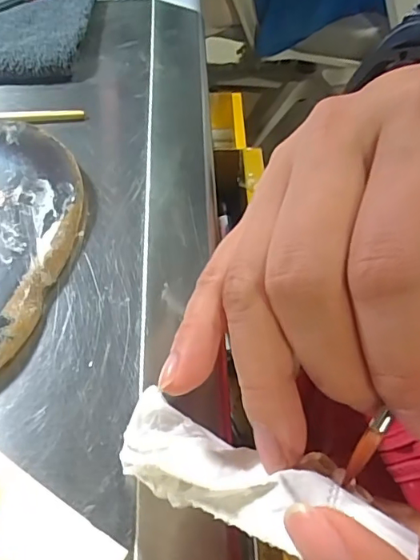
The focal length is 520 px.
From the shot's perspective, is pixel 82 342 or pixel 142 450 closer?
pixel 142 450

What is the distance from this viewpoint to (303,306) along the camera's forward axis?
0.411ft

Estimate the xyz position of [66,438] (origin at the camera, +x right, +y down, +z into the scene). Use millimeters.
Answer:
(-49, 54, 172)

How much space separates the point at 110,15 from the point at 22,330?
237 mm

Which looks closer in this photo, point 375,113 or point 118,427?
point 375,113

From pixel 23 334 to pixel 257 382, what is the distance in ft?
0.315

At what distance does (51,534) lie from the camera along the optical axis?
0.501 ft

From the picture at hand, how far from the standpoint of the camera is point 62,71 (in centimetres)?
28.2

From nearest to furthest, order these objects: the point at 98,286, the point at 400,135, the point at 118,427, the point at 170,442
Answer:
the point at 400,135
the point at 170,442
the point at 118,427
the point at 98,286

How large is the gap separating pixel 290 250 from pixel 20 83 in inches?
8.89

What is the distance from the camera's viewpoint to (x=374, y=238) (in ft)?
0.392

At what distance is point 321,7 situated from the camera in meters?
1.105

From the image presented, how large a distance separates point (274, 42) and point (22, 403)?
113.7 cm

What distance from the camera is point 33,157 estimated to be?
0.233m

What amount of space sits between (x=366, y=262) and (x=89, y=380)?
10.9 cm

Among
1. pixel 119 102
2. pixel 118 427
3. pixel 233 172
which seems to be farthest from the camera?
pixel 233 172

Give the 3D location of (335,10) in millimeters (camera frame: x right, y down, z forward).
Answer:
(251, -554, 1134)

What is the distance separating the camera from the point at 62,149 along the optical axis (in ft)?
0.786

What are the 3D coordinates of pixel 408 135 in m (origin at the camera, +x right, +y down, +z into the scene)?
(0.044, -0.033, 0.127)

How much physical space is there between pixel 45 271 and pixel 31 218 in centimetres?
2.7

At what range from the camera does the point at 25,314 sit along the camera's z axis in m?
0.190

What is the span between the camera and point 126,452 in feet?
0.539

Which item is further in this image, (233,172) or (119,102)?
(233,172)
